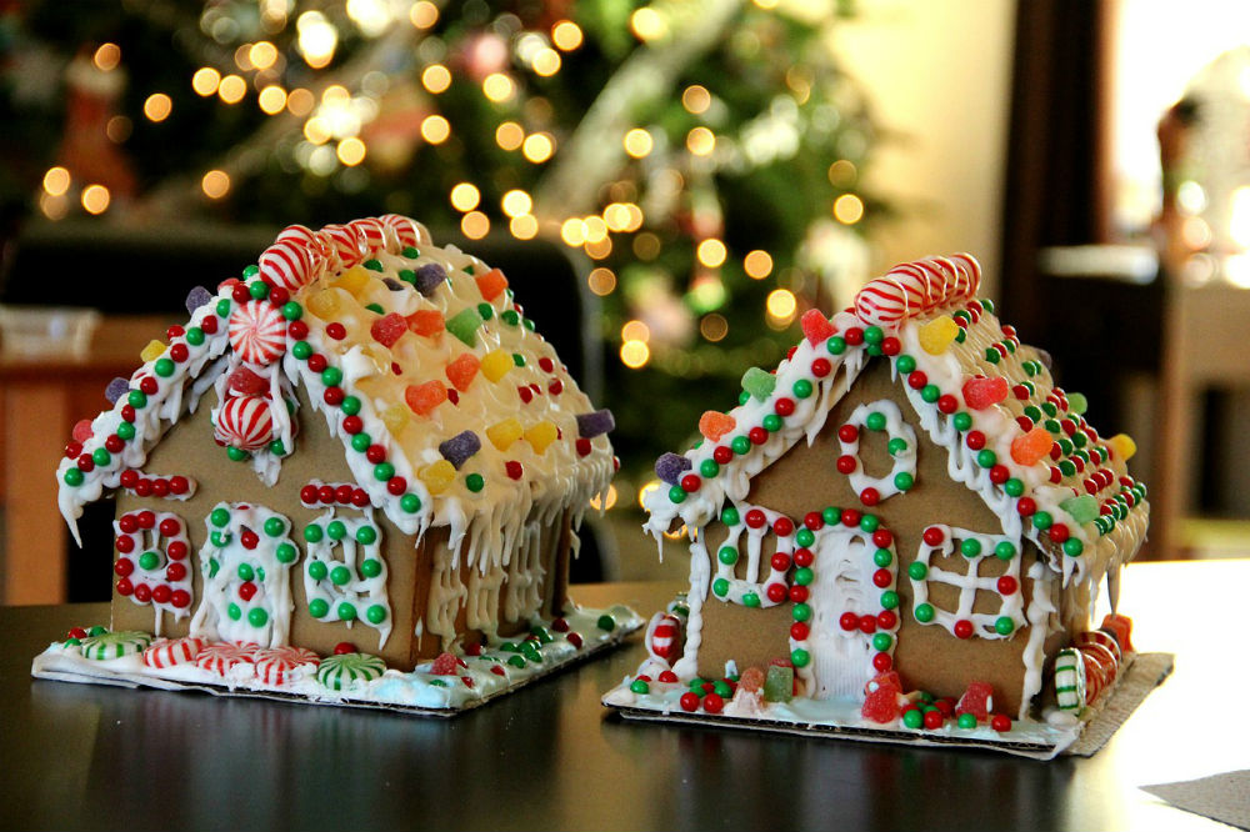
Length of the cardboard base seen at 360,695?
around 21.4 cm

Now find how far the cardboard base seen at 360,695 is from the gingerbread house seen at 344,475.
around 7.8 cm

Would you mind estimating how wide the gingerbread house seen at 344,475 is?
around 17.3 cm

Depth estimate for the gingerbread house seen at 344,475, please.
around 93.2 cm

